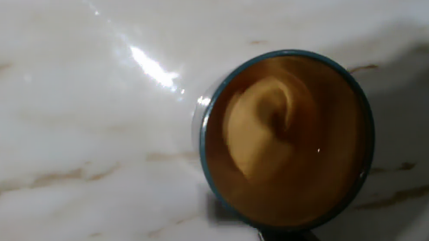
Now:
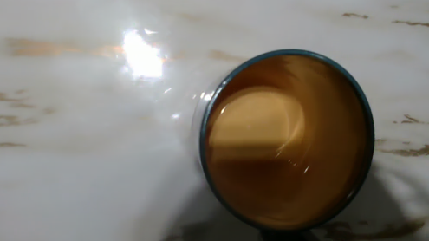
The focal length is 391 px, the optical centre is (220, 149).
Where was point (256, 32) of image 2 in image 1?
[186, 125]
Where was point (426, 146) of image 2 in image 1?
[398, 192]
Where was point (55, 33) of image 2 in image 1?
out of view
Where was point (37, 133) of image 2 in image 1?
out of view
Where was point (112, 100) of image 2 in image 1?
[61, 226]
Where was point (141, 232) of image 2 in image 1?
out of view
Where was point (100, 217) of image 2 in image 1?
out of view
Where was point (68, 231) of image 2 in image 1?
out of view
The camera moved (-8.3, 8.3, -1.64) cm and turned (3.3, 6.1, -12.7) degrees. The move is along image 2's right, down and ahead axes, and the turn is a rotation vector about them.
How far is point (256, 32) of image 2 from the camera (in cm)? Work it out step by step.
In image 1: (186, 125)
Lens distortion: small
Without the rotation = (186, 125) rotated by (-3.3, -6.1, 12.7) degrees = (148, 136)
Shift in x = 148 - 256 = -108 px
Pixels from centre = 148 - 220 = -72 px
Depth = (focal length * move right - pixels from centre * move ahead) / shift = (391 * (-8.3) - (-72) * (-1.64)) / (-108) = (-3245.3 - 118.08) / (-108) = -3363.38 / (-108) = 31.1 cm
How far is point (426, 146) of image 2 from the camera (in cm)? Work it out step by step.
In image 1: (398, 192)
Lens distortion: small
Without the rotation = (398, 192) rotated by (-3.3, -6.1, 12.7) degrees = (336, 245)
Shift in y = 245 - 146 = 99 px
Pixels from centre = 245 - 149 = 96 px
Depth = (focal length * move down - pixels from centre * move ahead) / shift = (391 * 8.3 - 96 * (-1.64)) / 99 = (3245.3 - (-157.44)) / 99 = 3402.74 / 99 = 34.4 cm
